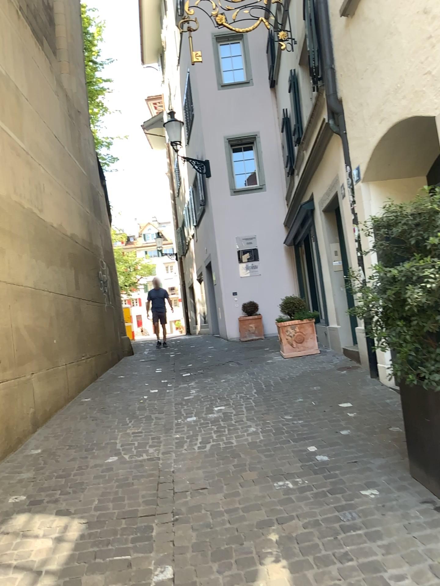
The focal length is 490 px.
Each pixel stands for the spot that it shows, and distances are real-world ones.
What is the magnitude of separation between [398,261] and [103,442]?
296cm

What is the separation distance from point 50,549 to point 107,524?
0.33 m

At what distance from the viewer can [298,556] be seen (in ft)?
7.39

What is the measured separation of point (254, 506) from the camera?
2.80m

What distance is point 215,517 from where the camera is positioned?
2730 millimetres

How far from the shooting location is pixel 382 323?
2.72 m

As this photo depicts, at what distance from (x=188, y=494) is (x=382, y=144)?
11.0 ft

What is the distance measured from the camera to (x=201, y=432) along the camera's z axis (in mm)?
4312

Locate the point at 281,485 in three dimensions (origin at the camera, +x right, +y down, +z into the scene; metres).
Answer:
(0.37, 1.19, 3.02)

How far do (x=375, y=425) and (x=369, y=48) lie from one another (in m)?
3.28

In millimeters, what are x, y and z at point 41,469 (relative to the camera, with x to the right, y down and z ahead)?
(-1362, 1351, 3730)

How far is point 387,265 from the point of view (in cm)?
275

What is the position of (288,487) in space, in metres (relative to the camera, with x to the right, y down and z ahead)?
(0.41, 1.19, 2.97)

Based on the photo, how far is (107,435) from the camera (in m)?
4.47

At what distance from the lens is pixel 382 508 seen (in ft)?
8.41

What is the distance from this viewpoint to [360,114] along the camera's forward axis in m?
4.66
